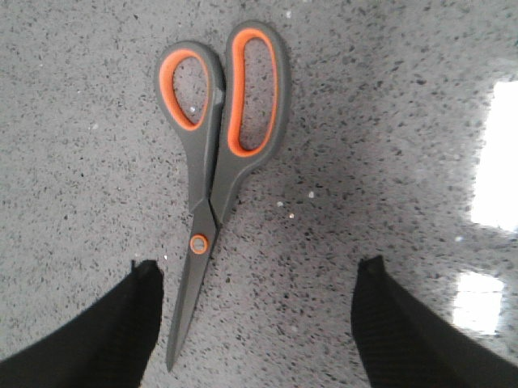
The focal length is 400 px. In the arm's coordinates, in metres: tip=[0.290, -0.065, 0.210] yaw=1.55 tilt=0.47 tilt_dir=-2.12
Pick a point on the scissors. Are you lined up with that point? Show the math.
Scissors: pixel (220, 162)
Going straight down, the gripper lands at: (329, 223)
Error right in the picture ≈ -0.058 m
Error up in the picture ≈ 0.028 m
Picture right, in the arm's axes = (cos(yaw), sin(yaw)) = (cos(1.55), sin(1.55)) = (0.021, 1.000)
Picture up, in the arm's axes = (-sin(yaw), cos(yaw)) = (-1.000, 0.021)
Move = error right × picture right + error up × picture up = -0.058 × (0.021, 1.000) + 0.028 × (-1.000, 0.021) = (-0.029, -0.057) m
Goal = tip + move = (0.290, -0.065) + (-0.029, -0.057) = (0.261, -0.122) m
Length of the move = √((-0.029)² + (-0.057)²) = 0.064 m
Lined up (within 0.02 m)? 0.064 ≥ 0.02, so no
